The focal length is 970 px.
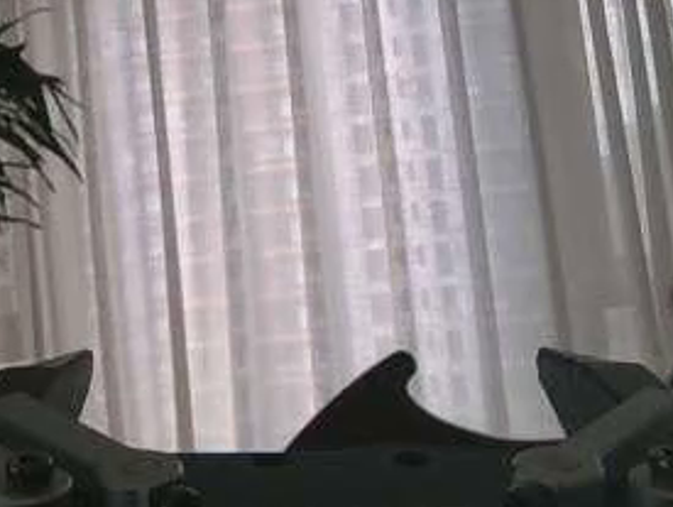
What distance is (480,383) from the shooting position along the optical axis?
2392 mm

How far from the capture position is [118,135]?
2.42 meters

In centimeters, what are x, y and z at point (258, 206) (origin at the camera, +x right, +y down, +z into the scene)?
(-19.9, -12.0, 240.6)

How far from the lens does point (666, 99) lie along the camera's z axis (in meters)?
2.39

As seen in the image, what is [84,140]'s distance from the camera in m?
2.42

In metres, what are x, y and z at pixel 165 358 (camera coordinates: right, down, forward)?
(-0.429, 0.257, 2.411)

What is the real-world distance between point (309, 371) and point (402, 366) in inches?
24.05

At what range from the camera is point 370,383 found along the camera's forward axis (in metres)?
1.83

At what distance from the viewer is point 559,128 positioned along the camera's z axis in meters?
2.39

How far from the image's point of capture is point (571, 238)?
2391 millimetres

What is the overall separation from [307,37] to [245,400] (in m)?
0.92

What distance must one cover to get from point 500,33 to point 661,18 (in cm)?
39.8

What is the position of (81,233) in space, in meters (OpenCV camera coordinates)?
(-0.650, -0.051, 2.424)

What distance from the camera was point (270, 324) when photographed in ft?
7.89

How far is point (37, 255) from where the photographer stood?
242.9 cm

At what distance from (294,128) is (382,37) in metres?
0.32

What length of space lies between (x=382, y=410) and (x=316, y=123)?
0.85 meters

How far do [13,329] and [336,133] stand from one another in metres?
0.96
